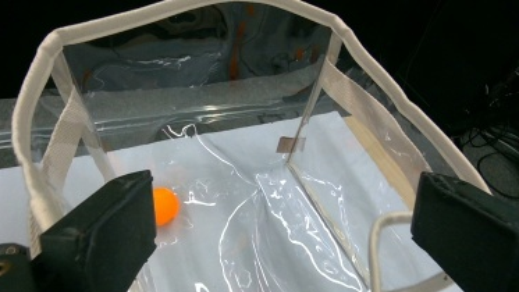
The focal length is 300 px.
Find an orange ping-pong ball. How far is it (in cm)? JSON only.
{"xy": [166, 198], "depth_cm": 33.0}
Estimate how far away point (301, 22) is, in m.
0.254
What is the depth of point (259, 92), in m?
0.335
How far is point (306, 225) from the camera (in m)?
0.365
